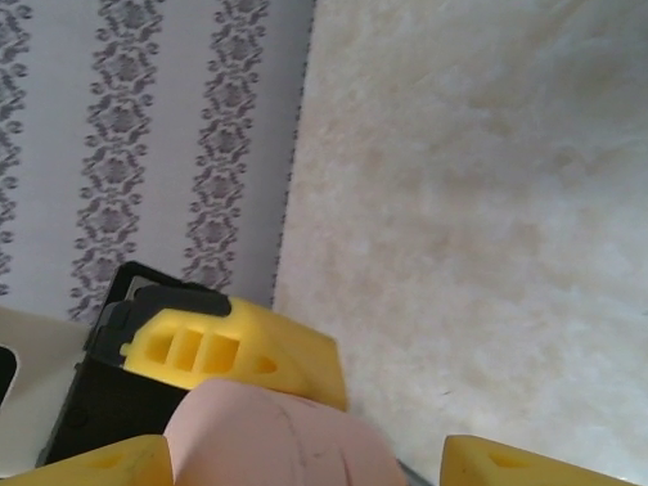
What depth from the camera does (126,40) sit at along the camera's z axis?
1.942ft

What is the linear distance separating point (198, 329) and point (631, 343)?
0.267 metres

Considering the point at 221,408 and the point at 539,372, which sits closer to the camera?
the point at 221,408

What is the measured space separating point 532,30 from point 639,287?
7.72 inches

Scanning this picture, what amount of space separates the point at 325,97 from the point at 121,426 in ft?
1.660

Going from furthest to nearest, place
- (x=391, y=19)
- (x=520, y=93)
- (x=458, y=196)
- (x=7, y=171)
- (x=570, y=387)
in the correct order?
1. (x=7, y=171)
2. (x=391, y=19)
3. (x=458, y=196)
4. (x=520, y=93)
5. (x=570, y=387)

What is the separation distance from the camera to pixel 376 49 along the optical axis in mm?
527

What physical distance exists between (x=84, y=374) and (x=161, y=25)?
1.847 ft

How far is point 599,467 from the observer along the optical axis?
29.8 centimetres

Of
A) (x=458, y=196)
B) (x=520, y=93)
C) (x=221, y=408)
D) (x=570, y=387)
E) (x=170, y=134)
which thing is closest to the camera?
(x=221, y=408)

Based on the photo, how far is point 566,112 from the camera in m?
0.343

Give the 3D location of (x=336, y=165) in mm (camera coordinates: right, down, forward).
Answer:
(13, -86, 569)

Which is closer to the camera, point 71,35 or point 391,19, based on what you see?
point 391,19

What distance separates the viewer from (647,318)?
28.7cm

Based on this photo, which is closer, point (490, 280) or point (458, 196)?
point (490, 280)

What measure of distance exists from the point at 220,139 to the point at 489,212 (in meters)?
0.400

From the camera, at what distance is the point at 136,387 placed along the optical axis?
160 millimetres

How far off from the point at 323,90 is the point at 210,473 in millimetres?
565

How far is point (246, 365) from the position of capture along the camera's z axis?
117 mm

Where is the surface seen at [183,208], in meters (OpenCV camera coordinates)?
(-0.183, -0.044, 0.653)

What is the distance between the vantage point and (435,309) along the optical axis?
16.61 inches

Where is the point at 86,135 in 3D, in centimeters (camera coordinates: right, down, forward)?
(-27.6, -12.5, 58.2)

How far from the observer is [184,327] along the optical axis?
0.132 meters
